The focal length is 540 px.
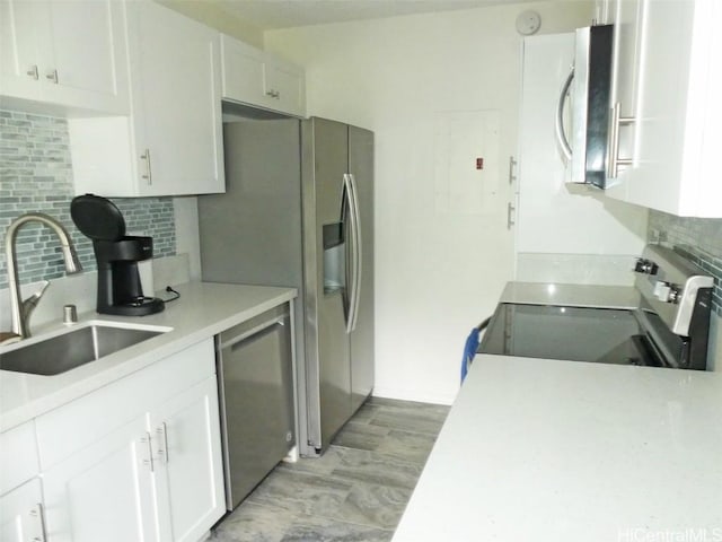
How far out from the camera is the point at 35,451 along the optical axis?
1327 mm

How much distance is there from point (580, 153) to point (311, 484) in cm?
194

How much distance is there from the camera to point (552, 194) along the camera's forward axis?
2.39 meters

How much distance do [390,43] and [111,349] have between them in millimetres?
2342

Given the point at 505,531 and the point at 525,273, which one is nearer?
the point at 505,531

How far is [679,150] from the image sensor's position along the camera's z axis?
0.71 meters

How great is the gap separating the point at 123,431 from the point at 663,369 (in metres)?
1.53

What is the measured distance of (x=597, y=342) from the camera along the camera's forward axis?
1.72 meters

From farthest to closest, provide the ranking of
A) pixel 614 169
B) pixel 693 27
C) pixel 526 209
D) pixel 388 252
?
pixel 388 252, pixel 526 209, pixel 614 169, pixel 693 27

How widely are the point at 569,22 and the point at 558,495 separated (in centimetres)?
279

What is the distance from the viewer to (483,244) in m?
3.22

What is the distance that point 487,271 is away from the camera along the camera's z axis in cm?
324

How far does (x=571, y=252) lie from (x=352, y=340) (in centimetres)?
131

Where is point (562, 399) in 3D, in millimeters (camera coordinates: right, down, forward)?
(452, 287, 1203)

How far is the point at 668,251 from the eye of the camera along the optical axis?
176cm

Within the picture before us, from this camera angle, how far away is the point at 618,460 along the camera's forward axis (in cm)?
93

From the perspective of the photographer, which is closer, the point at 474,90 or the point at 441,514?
the point at 441,514

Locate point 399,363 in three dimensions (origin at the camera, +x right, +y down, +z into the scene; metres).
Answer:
(0.26, 0.60, 3.52)

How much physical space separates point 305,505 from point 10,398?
1427 mm

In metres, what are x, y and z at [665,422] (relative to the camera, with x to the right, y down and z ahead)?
(0.61, 0.30, 1.07)

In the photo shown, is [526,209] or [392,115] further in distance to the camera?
[392,115]

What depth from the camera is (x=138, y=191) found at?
6.71ft

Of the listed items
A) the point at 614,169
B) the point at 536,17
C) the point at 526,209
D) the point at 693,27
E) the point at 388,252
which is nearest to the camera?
the point at 693,27
